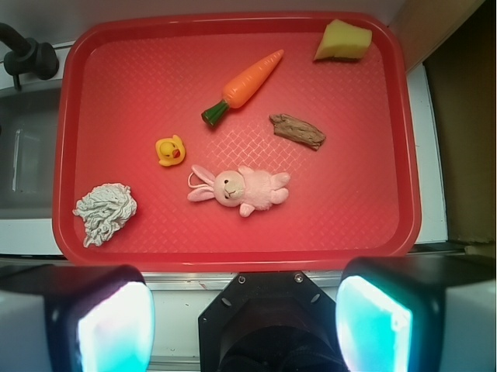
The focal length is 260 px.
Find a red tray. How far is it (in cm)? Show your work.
Position in the image: (233, 260)
Opposite edges: (57, 144), (413, 141)
Apparent span = √((413 - 57)² + (144 - 141)²) = 356 px
True span ≈ 41.5 cm
Distance = focal length · true span / apparent span = 260 · 41.5 / 356 = 30.3 cm
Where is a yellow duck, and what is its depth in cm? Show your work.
Position in the image: (169, 149)
Opposite edges: (166, 138), (174, 165)
Apparent span = √((174 - 166)² + (165 - 138)²) = 28 px
True span ≈ 3.2 cm
Distance = focal length · true span / apparent span = 260 · 3.2 / 28 = 29.7 cm
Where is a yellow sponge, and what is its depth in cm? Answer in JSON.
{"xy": [343, 41], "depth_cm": 28.1}
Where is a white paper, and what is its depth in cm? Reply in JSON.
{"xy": [106, 211], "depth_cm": 27.7}
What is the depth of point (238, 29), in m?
0.308
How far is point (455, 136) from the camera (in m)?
0.270
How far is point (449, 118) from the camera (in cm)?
27.7
